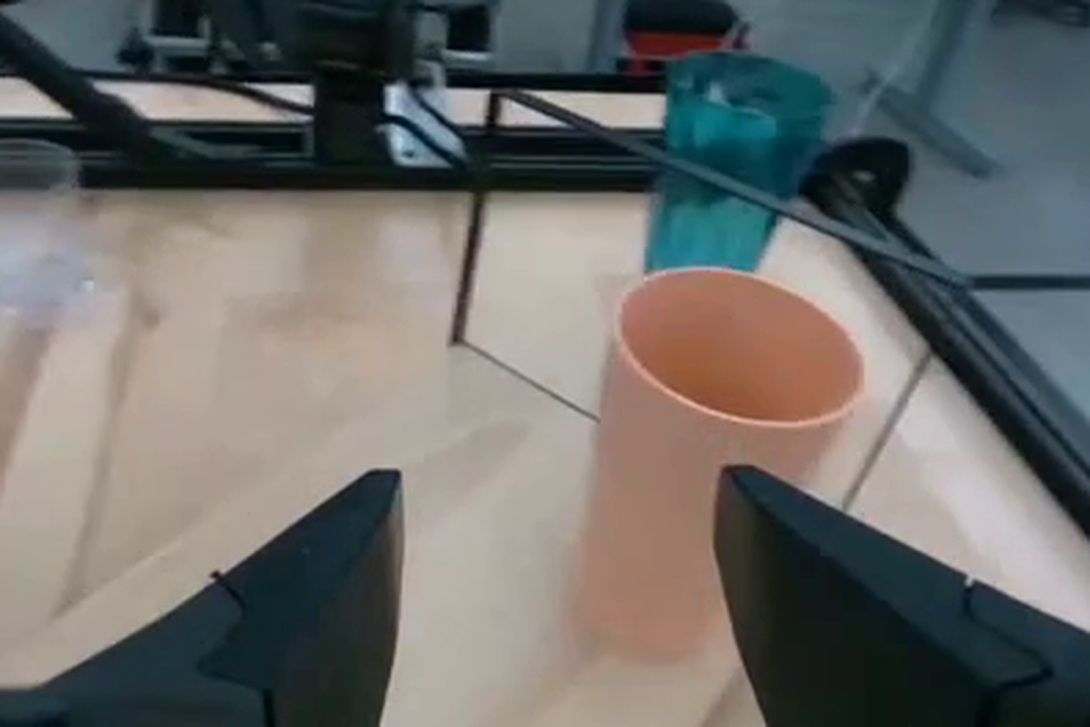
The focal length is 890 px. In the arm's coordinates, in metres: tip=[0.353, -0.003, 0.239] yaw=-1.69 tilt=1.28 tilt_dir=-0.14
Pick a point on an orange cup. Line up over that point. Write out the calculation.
Orange cup: pixel (733, 375)
Going straight down, the gripper lands: below the image
Gap right in the image ≈ 0.086 m
Gap up in the image ≈ 0.163 m
Image right, in the arm's axes = (cos(yaw), sin(yaw)) = (cos(-1.69), sin(-1.69)) = (-0.119, -0.993)
Image up, in the arm's axes = (-sin(yaw), cos(yaw)) = (0.993, -0.119)
Move = gap right × image right + gap up × image up = 0.086 × (-0.119, -0.993) + 0.163 × (0.993, -0.119) = (0.152, -0.105) m
Target = tip + move = (0.353, -0.003) + (0.152, -0.105) = (0.505, -0.108) m
Length of the move = √(0.152² + (-0.105)²) = 0.185 m
Already lined up (within 0.02 m)? 0.185 ≥ 0.02, so no
